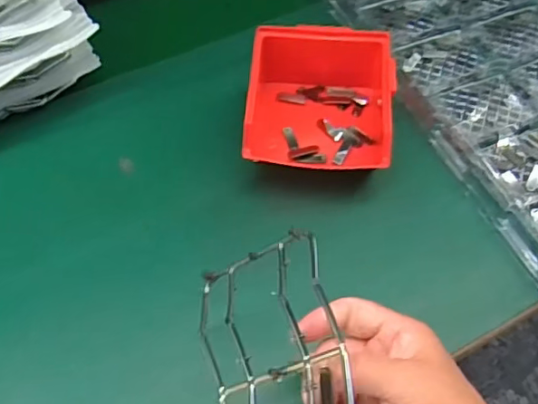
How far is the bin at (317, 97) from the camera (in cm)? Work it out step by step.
Opposite edges: (246, 95), (394, 95)
True size ≈ 13.7 cm
Apparent size = 394 - 246 = 148 px
Focal length ≈ 550 px
Distance = focal length × true size / apparent size = 550 × 13.7 / 148 = 50.9 cm
